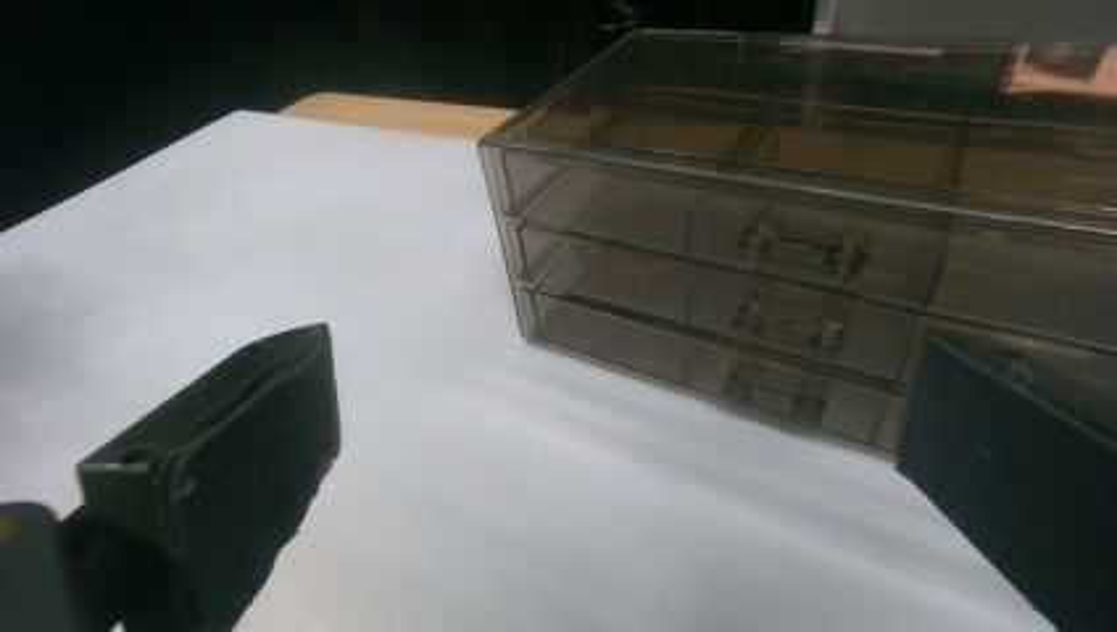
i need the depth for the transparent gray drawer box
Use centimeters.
17.2
